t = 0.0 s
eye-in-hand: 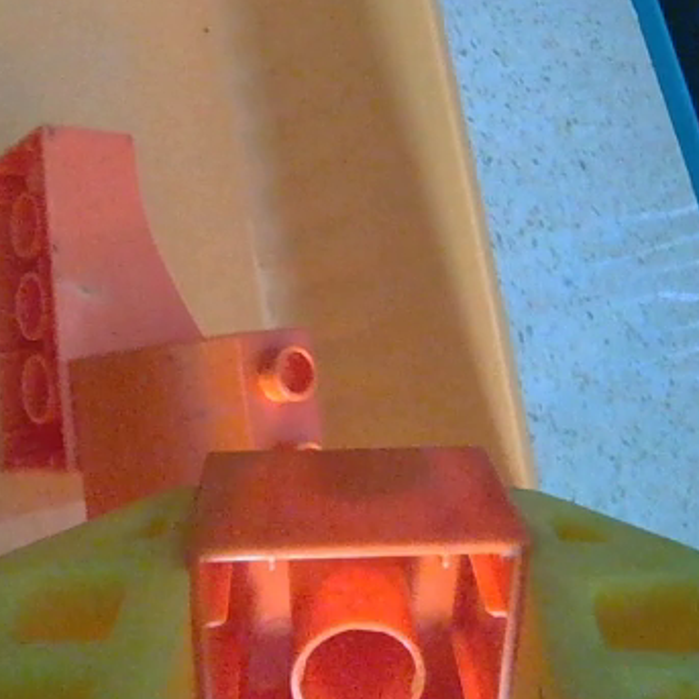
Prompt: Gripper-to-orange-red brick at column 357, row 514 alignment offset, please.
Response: right 0.0 in; up 0.5 in

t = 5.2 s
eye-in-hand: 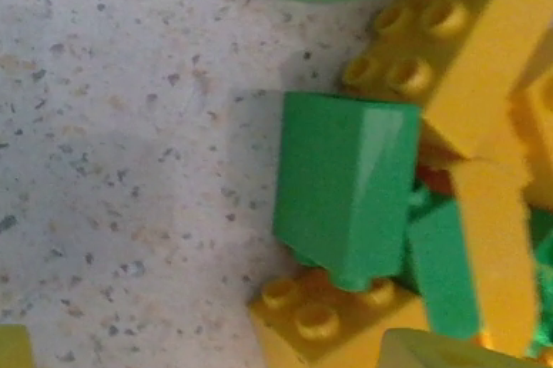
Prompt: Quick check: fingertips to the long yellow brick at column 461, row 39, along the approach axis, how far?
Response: 2.1 in

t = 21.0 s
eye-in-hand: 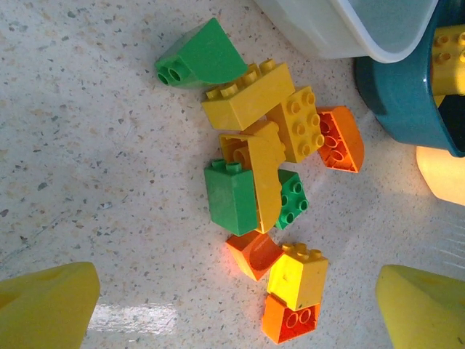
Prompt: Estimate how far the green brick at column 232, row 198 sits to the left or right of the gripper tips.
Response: left 0.1 in

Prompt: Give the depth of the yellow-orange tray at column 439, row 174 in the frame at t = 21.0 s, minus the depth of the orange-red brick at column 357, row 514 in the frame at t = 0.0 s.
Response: 10.1 in

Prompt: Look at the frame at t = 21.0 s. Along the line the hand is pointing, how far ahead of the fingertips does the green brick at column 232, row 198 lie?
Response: 2.8 in

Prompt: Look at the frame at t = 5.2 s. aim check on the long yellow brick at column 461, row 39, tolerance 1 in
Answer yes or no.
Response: no

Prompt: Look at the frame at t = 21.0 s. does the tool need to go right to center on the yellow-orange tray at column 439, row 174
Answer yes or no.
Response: yes

